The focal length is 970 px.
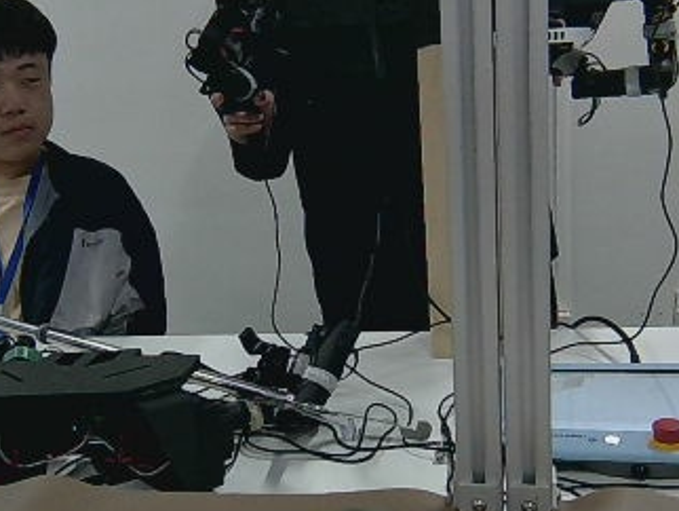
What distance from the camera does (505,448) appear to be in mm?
650

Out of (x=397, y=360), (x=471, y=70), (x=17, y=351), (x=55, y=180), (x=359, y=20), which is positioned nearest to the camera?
(x=471, y=70)

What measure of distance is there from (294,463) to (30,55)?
0.864 m

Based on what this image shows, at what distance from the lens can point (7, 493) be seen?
746mm

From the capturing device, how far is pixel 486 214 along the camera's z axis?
61.2 centimetres

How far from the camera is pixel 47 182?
165.6cm

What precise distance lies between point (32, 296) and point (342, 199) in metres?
0.540

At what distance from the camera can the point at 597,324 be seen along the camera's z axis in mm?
1337

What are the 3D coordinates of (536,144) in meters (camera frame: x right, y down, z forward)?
(0.118, -0.066, 0.599)

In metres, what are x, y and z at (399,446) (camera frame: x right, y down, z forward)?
(0.064, 0.203, 1.032)

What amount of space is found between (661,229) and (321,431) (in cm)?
172.7

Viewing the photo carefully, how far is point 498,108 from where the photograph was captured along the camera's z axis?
59.7 centimetres

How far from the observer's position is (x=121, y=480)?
3.247 feet

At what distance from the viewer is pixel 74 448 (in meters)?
0.983

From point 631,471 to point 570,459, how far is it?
0.183ft

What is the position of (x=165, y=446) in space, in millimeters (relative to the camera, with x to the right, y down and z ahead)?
(-161, 176, 884)

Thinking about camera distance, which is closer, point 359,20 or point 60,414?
point 60,414

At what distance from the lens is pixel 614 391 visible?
1051mm

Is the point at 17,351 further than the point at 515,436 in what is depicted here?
Yes

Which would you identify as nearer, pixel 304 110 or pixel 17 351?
pixel 17 351

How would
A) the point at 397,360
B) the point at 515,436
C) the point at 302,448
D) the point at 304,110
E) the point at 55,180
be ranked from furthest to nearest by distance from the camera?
the point at 55,180
the point at 304,110
the point at 397,360
the point at 302,448
the point at 515,436

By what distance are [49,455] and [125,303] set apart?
0.729 m

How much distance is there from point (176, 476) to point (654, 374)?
1.764 ft
